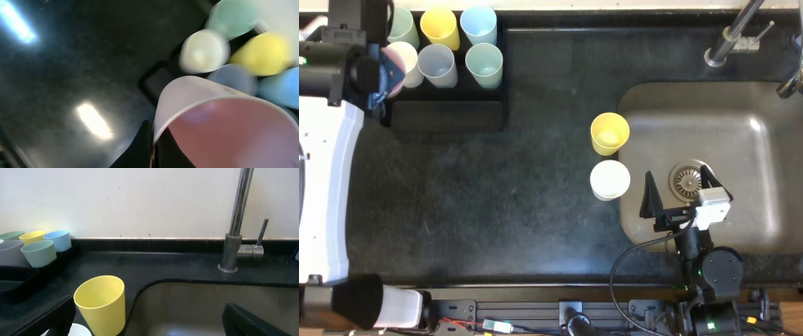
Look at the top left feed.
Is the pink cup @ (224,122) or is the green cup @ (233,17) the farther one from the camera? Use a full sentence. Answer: Out of the pink cup @ (224,122) and the green cup @ (233,17), the one further from the camera is the green cup.
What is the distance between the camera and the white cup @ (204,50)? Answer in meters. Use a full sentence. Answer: The depth of the white cup @ (204,50) is 0.278 meters.
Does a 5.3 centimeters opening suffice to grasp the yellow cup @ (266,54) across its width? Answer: No.
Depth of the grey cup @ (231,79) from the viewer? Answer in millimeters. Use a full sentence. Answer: The grey cup @ (231,79) lies at roughly 258 millimeters from the camera.
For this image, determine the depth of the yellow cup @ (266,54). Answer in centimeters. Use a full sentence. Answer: The camera is separated from the yellow cup @ (266,54) by 26.9 centimeters.
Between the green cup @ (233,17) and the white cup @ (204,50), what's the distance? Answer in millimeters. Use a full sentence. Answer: The distance separating the green cup @ (233,17) and the white cup @ (204,50) is roughly 79 millimeters.
